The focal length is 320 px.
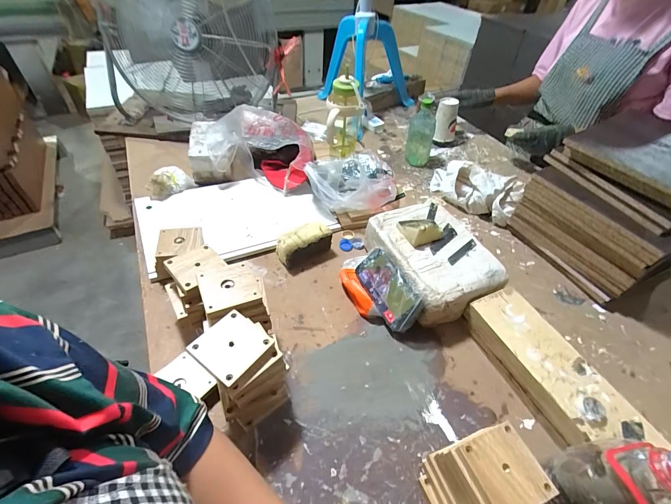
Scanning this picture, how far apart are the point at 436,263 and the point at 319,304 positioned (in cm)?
25.8

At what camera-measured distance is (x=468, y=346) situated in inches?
24.91

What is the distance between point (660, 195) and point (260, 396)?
83.1 cm

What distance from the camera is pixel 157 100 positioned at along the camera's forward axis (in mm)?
1015

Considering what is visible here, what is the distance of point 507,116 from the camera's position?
1.209 metres

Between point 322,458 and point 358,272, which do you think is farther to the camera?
point 358,272

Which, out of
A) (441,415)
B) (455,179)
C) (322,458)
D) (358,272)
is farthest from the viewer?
(455,179)

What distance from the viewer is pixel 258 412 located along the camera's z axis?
1.574ft

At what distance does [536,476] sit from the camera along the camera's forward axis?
1.220ft

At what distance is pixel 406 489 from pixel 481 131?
124.0 cm

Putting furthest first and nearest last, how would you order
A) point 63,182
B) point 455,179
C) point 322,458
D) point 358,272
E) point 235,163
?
1. point 63,182
2. point 235,163
3. point 455,179
4. point 358,272
5. point 322,458

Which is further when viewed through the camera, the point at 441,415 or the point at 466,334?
the point at 466,334

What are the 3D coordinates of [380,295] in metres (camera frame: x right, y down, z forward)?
(0.094, 0.090, 0.657)

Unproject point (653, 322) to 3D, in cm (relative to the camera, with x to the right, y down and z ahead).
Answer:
(69.1, 15.4, 68.6)

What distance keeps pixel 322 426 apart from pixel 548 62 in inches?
52.88

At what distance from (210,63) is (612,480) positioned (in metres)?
1.293

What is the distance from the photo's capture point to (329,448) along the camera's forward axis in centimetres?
49.0

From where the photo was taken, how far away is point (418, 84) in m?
1.379

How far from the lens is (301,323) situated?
2.108 ft

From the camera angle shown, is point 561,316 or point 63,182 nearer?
point 561,316

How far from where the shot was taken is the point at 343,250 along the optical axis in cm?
79.7

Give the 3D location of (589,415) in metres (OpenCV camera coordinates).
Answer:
(0.384, 0.248, 0.479)

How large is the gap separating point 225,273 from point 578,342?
0.711 meters
